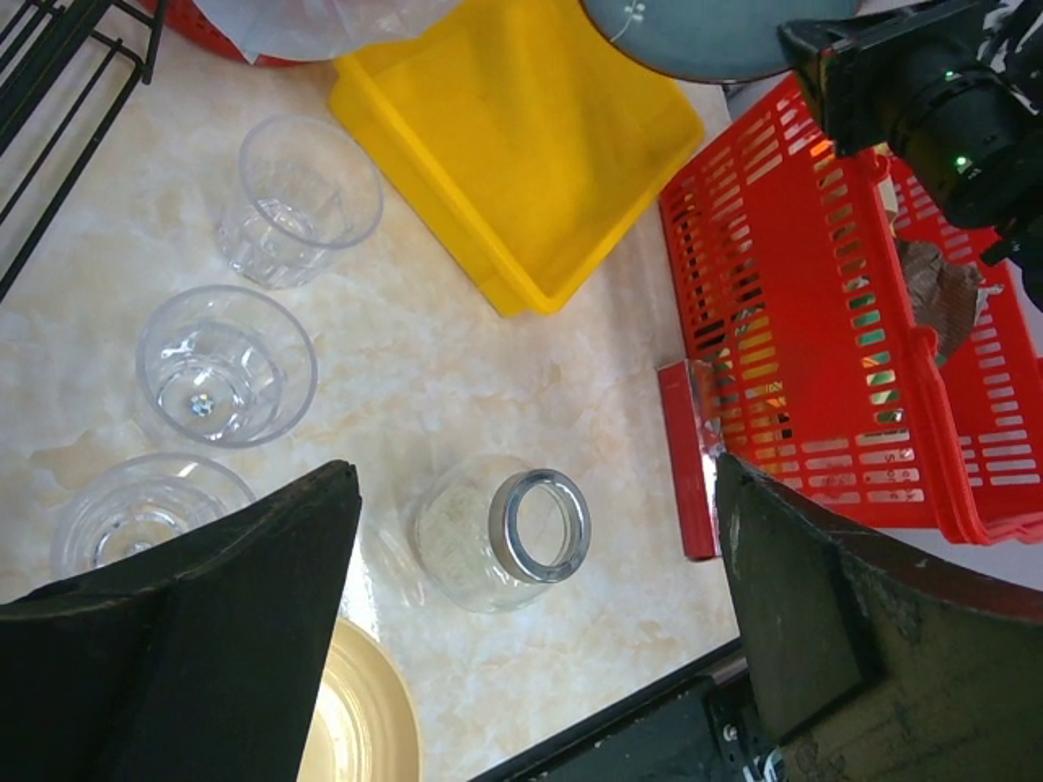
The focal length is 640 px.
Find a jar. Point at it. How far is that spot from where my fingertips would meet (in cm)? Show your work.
Where the fingertips would meet: pixel (533, 474), depth ≈ 14.9 cm
Jar: pixel (501, 528), depth ≈ 36.7 cm
Ahead = object depth − fingertip depth = 36.7 − 14.9 = 21.8 cm
Right of the fingertips ≈ -1.8 cm
Down from the fingertips ≈ 6.0 cm
Distance = √(ahead² + right² + down²) = √(21.8² + (-1.8)² + 6.0²) = 22.7 cm
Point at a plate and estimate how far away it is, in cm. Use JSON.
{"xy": [364, 737], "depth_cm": 38.3}
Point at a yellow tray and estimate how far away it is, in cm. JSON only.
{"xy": [523, 137], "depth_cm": 61.2}
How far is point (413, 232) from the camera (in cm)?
50.7
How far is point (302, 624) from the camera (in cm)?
11.4
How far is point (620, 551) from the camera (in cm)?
55.7
